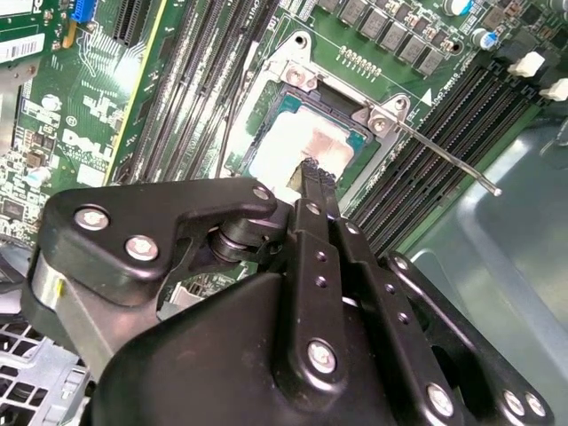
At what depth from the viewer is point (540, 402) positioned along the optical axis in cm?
8.3

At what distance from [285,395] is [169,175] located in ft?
0.497

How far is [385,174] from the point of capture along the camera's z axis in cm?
19.0

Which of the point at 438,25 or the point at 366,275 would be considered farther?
the point at 438,25

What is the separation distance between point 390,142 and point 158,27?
0.117m

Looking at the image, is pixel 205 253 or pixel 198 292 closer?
pixel 205 253

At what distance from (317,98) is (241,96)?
36 millimetres

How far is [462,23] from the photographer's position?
14.9 centimetres

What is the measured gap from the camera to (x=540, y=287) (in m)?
0.140

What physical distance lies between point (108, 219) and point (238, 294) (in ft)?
0.102

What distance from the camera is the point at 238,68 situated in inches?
6.30

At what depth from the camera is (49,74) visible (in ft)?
0.537

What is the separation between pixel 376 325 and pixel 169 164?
0.141 metres

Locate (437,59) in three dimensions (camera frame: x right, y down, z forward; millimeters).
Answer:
(68, -66, 152)

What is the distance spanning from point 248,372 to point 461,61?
162 millimetres

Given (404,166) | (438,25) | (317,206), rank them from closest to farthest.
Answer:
(317,206), (438,25), (404,166)

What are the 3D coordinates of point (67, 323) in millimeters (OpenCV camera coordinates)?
(-43, 22, 70)

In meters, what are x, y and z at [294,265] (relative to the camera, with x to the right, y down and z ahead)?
(0.003, 0.013, 0.085)

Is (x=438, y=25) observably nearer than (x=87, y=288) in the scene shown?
No

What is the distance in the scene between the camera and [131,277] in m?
0.065

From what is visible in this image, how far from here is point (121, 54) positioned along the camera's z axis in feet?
0.521

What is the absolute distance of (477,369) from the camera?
0.088 metres

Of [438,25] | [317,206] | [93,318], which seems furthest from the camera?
[438,25]
